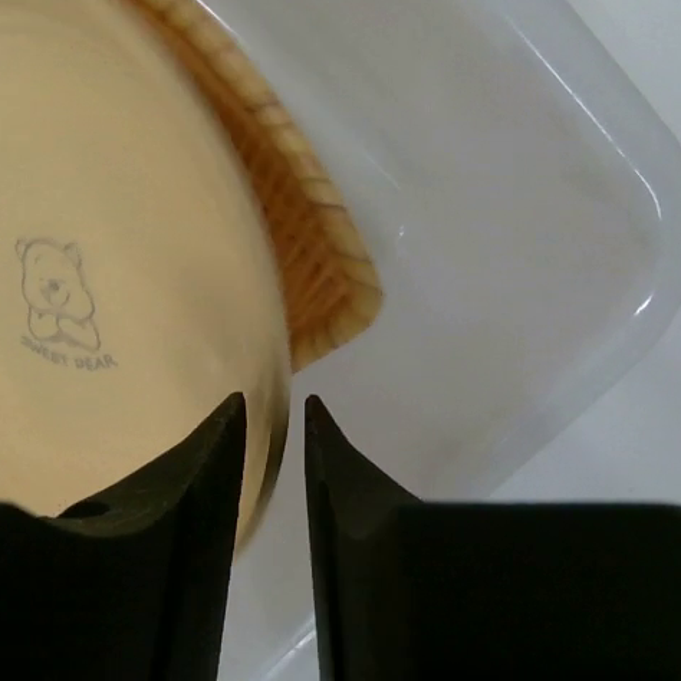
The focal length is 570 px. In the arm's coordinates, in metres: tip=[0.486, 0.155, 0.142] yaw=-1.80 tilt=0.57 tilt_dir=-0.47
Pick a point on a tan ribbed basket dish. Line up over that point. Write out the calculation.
Tan ribbed basket dish: pixel (332, 292)
Spot straight below the gripper: (269, 385)
Gap right in the image ≈ 0.032 m
Gap up in the image ≈ 0.009 m
Image right, in the arm's axes = (cos(yaw), sin(yaw)) = (cos(-1.80), sin(-1.80)) = (-0.227, -0.974)
Image up, in the arm's axes = (-sin(yaw), cos(yaw)) = (0.974, -0.227)
Move = gap right × image right + gap up × image up = 0.032 × (-0.227, -0.974) + 0.009 × (0.974, -0.227) = (0.002, -0.033) m
Goal = tip + move = (0.486, 0.155) + (0.002, -0.033) = (0.488, 0.122) m
Distance to move = √(0.002² + (-0.033)²) = 0.033 m
Lined up before moving (within 0.02 m)? 0.033 ≥ 0.02, so no
